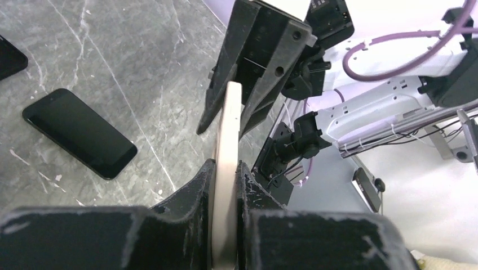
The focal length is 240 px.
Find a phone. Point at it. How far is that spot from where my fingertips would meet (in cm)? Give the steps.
Where the fingertips would meet: pixel (228, 165), depth ≈ 14.9 cm
Phone: pixel (60, 115), depth ≈ 34.4 cm
Ahead = object depth − fingertip depth = 34.4 − 14.9 = 19.5 cm
Right of the fingertips ≈ -24.8 cm
Down from the fingertips ≈ -4.7 cm
Total distance = √(ahead² + right² + down²) = √(19.5² + (-24.8)² + (-4.7)²) = 31.9 cm
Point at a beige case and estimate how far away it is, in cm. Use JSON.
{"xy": [224, 209], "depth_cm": 11.3}
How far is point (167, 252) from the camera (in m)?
0.052
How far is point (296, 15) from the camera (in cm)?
21.5
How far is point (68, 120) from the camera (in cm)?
34.9
